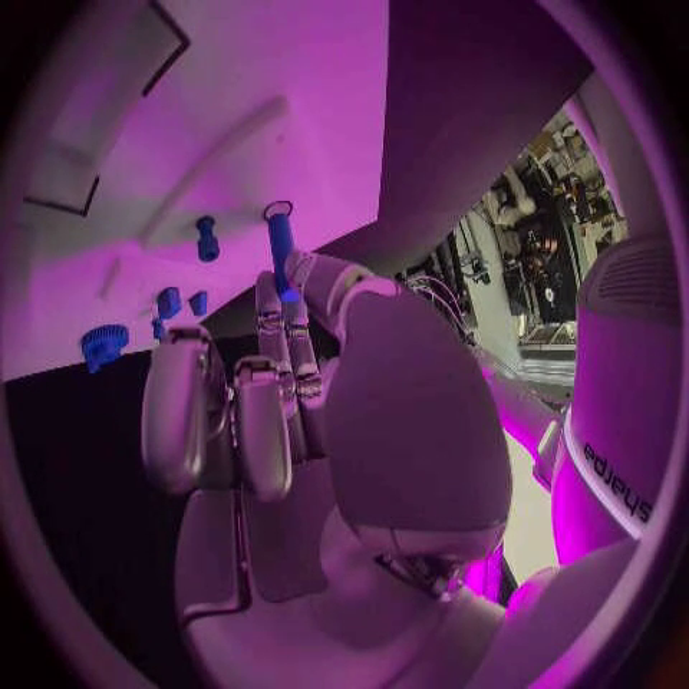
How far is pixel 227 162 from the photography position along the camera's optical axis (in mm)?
71

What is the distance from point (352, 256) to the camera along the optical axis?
0.309 m

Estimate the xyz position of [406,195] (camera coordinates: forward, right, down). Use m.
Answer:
(0.187, 0.075, -0.133)

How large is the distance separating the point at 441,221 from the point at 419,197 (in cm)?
13.3

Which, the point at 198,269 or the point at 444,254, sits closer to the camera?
the point at 198,269

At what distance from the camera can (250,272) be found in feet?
0.646

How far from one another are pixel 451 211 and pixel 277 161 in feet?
0.968

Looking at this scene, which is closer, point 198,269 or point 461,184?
point 198,269

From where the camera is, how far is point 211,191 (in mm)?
80

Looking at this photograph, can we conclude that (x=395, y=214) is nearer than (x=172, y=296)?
No

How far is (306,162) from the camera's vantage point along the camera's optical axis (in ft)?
0.327

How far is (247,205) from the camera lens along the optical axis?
105 mm

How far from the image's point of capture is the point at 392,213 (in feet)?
0.706

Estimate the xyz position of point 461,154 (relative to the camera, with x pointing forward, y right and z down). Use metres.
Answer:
(0.134, 0.120, -0.150)

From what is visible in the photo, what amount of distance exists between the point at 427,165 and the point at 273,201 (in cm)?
14.3

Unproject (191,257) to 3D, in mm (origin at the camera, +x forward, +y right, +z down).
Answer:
(117, -115, -53)

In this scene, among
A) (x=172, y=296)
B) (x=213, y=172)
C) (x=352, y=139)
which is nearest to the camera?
(x=213, y=172)

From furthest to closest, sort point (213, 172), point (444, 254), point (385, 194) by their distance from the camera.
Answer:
point (444, 254) → point (385, 194) → point (213, 172)

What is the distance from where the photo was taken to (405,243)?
35.2cm

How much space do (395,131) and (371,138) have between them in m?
0.019

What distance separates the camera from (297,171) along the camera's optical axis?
0.103 meters

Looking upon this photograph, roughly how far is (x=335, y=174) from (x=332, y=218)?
0.057 m

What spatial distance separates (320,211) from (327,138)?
68 millimetres
